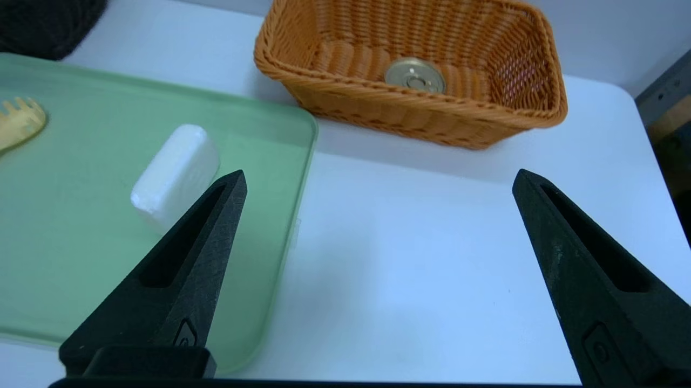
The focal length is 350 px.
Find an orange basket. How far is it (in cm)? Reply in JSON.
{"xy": [330, 44], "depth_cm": 44.7}
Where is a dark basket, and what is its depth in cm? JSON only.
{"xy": [46, 26], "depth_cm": 36.3}
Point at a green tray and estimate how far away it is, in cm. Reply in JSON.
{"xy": [78, 237], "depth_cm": 30.0}
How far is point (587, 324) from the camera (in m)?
0.08
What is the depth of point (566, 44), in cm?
44.4
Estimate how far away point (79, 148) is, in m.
0.34
